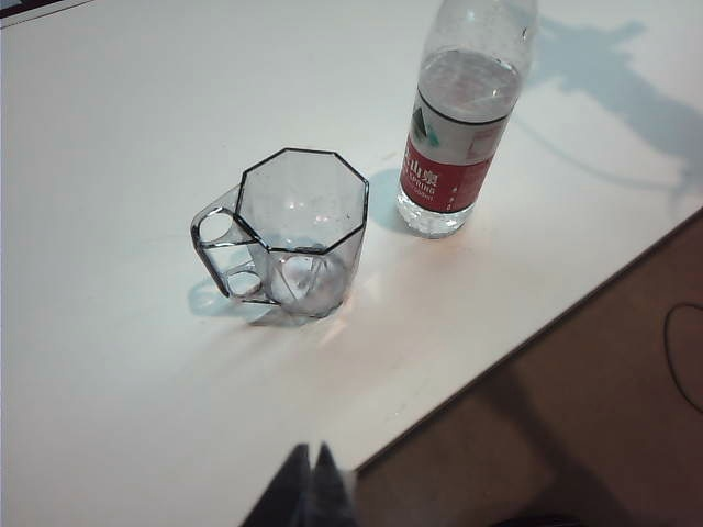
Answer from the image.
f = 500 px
**Can the hand, opened 5 cm, get around the mug?
(A) No
(B) Yes**
(A) No

**which is deeper the bottle or the mug
(A) the bottle
(B) the mug**
(B) the mug

**Judging from the image, how far is the mug at pixel (x=297, y=211) from the bottle at pixel (x=477, y=55)?
(A) 15.3 cm
(B) 22.8 cm
(C) 10.3 cm**
(A) 15.3 cm

